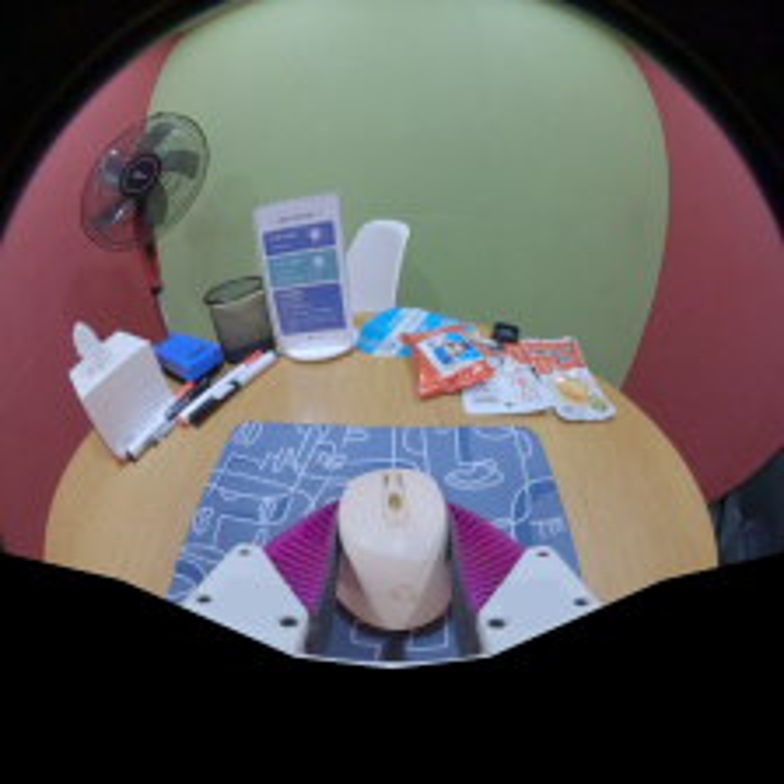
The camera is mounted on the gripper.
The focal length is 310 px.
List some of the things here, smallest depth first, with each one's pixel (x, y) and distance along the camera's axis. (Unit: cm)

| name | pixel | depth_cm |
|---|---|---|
| blue mouse pad | [264, 477] | 23.7 |
| marker pen | [166, 421] | 27.4 |
| marker pen | [194, 414] | 28.3 |
| white sign stand | [299, 243] | 30.6 |
| blue whiteboard eraser | [190, 358] | 32.4 |
| orange snack packet | [446, 362] | 33.1 |
| black mesh pen holder | [239, 316] | 34.5 |
| small black object | [505, 330] | 40.9 |
| blue packet | [379, 337] | 42.1 |
| white chair | [376, 250] | 75.6 |

